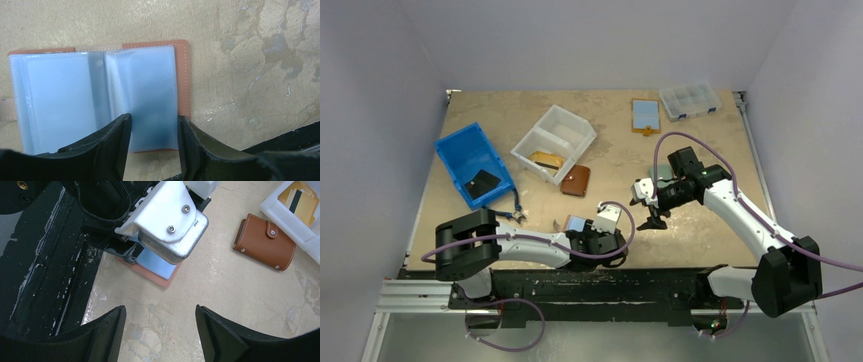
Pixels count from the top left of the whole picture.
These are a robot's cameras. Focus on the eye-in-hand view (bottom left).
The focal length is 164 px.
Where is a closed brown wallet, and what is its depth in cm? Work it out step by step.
Location: (264, 241)
Edge pixels: (238, 229), (293, 255)
Apparent size = sqrt((293 - 238)^2 + (255 - 229)^2) = 61 px
Real size ≈ 10.9 cm
Distance = focal length * real size / apparent size = 164 * 10.9 / 61 = 29.3 cm
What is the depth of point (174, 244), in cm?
11.6
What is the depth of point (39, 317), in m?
0.25
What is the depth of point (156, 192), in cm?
11.3
